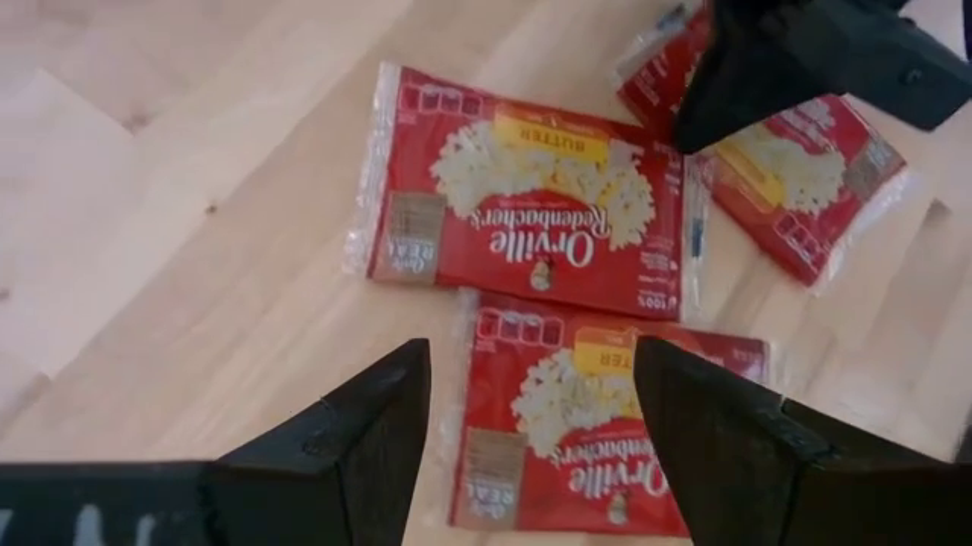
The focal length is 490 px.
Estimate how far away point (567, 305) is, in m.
0.245
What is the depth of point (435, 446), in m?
0.230
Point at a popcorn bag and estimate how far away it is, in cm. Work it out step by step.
Location: (521, 199)
Endpoints: (365, 169), (691, 228)
Size in the image = √((691 − 365)² + (228 − 169)²) = 331 px
Real size ≈ 17.5 cm
Distance from the camera = focal length × real size / size in the image = 490 × 17.5 / 331 = 25.9 cm
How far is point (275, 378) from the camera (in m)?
0.217
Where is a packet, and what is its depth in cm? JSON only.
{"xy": [811, 179], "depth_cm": 29.1}
